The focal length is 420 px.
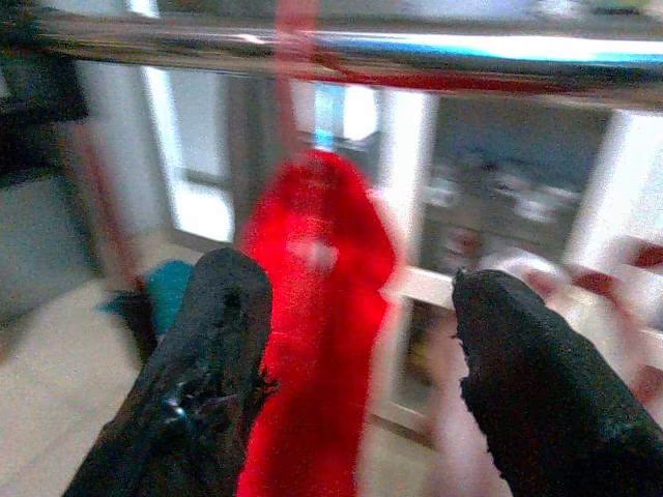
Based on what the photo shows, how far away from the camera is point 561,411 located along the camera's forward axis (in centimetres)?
6.4

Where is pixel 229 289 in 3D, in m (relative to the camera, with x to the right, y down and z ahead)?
(-0.018, 0.008, 0.074)

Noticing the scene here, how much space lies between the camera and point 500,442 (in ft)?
0.262

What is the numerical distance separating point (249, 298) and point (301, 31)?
0.317ft

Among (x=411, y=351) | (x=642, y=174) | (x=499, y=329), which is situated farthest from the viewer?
(x=411, y=351)

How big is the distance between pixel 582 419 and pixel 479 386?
0.030 m

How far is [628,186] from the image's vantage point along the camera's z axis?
521mm

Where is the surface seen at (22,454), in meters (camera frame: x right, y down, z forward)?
(-0.629, 0.426, 0.855)

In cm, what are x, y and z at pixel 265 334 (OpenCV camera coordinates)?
(-1.4, 1.9, 8.6)

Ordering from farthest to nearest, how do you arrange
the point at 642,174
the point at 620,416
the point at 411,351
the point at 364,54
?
1. the point at 411,351
2. the point at 642,174
3. the point at 364,54
4. the point at 620,416

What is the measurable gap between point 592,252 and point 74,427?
1038 mm

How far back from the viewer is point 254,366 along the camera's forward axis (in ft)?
0.248

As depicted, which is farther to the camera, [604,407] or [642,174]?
[642,174]

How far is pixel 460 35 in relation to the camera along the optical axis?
0.377ft

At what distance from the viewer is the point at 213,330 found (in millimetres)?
67

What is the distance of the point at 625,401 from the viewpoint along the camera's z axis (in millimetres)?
60

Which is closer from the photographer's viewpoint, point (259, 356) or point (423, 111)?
point (259, 356)

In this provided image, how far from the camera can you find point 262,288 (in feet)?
0.274

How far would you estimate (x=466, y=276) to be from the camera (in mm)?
101

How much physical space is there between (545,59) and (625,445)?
9.3 cm

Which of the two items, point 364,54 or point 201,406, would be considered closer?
point 201,406

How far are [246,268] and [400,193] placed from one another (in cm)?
62.9
